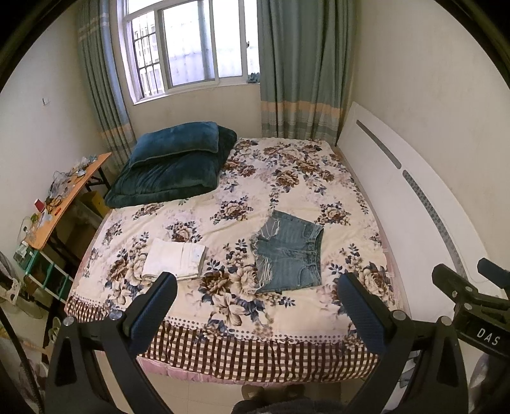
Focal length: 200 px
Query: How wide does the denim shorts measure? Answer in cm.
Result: I'd say 31.8 cm.
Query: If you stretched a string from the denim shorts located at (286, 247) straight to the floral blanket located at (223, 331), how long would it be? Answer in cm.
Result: Around 46.2 cm.
